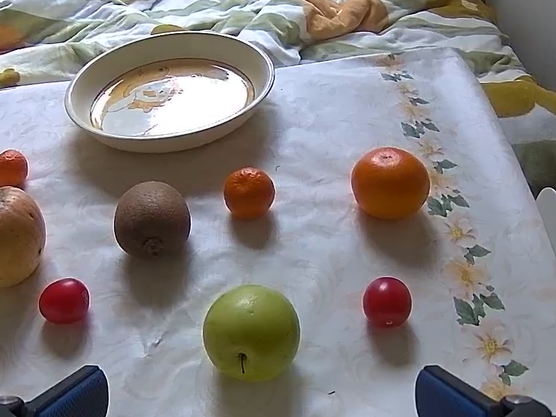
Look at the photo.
> Using top-left origin pixel coordinates, which of the red cherry tomato located at 386,300 or the larger orange located at 389,178 has the maximum vertical coordinate?
The red cherry tomato.
> Is this statement true or false: the red cherry tomato located at 386,300 is larger than the larger orange located at 389,178 in real life?
False.
